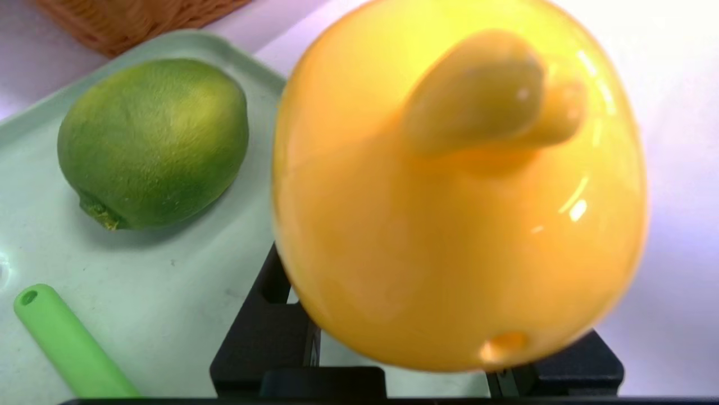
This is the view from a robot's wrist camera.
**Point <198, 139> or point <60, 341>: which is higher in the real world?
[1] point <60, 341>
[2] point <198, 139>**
2

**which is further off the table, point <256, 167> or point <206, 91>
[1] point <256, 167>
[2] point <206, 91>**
2

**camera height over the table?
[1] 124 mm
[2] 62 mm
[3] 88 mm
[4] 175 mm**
4

